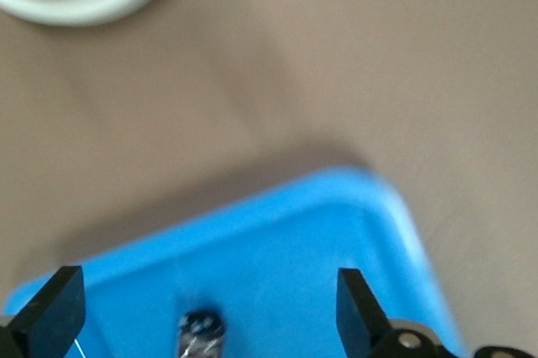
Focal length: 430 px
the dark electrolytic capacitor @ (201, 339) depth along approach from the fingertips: 4.0 in.
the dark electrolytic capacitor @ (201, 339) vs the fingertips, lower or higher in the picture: Lower.
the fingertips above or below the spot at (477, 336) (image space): Above.
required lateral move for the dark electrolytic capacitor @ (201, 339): Left.
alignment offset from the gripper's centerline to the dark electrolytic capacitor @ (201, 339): 0.5 in to the left, then 3.2 in down.
